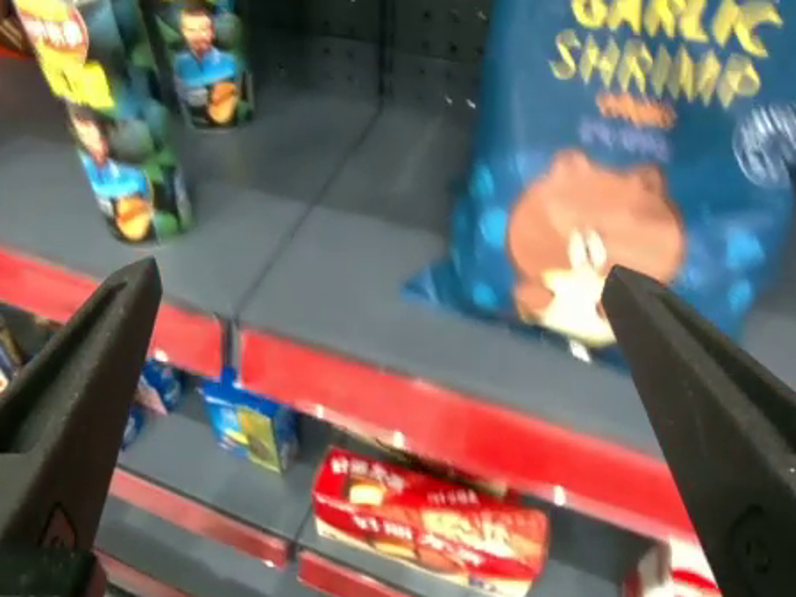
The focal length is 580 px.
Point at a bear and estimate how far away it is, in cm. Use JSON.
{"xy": [593, 217], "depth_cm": 29.9}
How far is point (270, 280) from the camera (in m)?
0.404
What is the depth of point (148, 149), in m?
0.375
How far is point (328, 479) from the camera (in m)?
0.625
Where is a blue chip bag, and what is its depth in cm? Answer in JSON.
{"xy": [672, 85], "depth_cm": 29.3}
